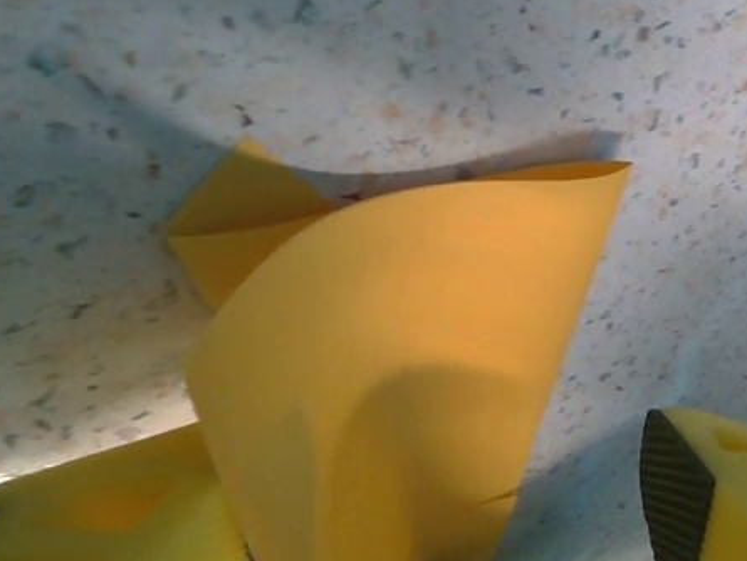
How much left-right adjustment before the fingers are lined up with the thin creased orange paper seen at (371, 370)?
Left by 0.6 in
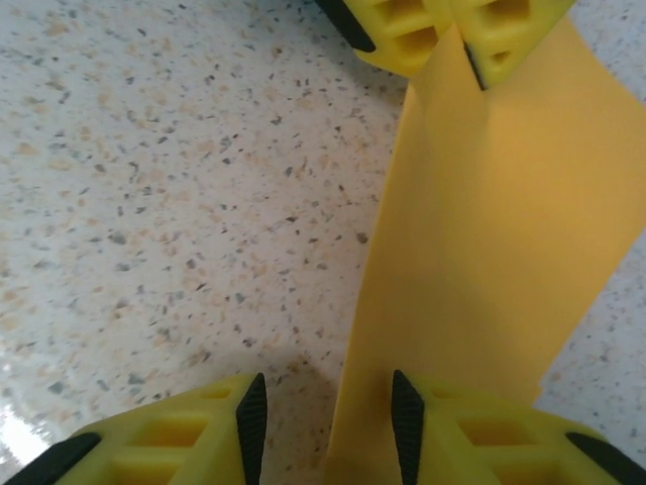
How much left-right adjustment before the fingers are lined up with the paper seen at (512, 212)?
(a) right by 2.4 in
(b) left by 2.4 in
a
